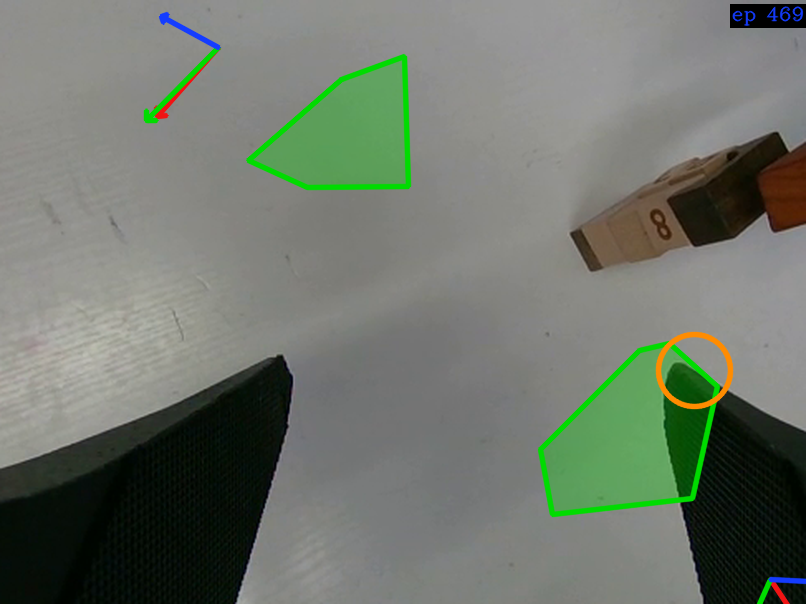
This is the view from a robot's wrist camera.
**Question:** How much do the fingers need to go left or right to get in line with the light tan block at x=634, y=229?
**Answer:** Right 8.0 centimetres

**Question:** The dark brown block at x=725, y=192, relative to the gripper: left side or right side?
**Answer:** Right

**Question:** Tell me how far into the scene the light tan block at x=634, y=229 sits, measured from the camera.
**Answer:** 36.8 centimetres

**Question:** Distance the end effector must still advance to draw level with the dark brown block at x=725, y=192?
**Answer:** 15.3 centimetres

